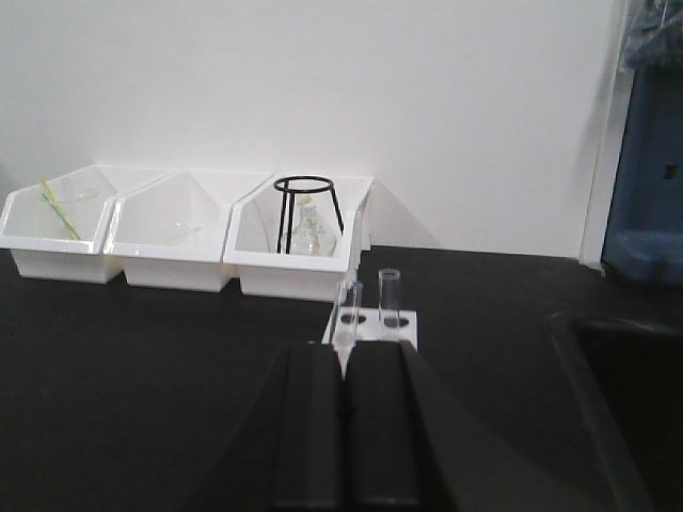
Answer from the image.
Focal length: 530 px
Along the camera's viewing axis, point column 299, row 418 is 9 cm out.
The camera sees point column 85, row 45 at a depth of 82 cm.
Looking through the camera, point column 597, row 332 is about 60 cm away.
